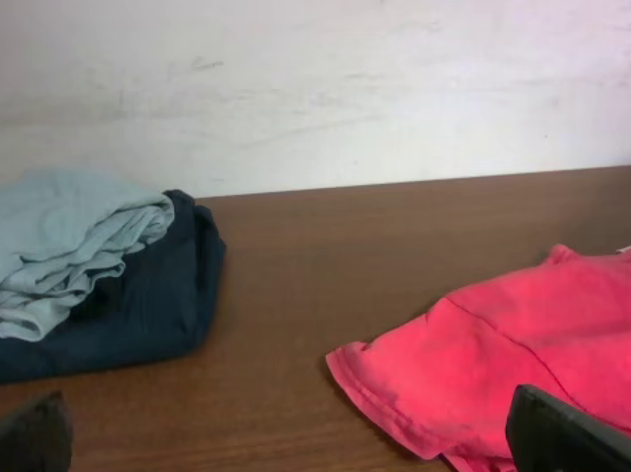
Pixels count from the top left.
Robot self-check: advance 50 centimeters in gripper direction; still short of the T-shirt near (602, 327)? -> nope
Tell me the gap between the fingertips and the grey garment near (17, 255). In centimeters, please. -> about 29.9 centimeters
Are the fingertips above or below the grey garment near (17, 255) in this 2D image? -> below
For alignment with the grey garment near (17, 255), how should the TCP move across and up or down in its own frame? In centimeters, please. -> 19.6 centimeters left, 7.1 centimeters down
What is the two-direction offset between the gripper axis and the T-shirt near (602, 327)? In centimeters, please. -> 22.8 centimeters right, 12.3 centimeters down
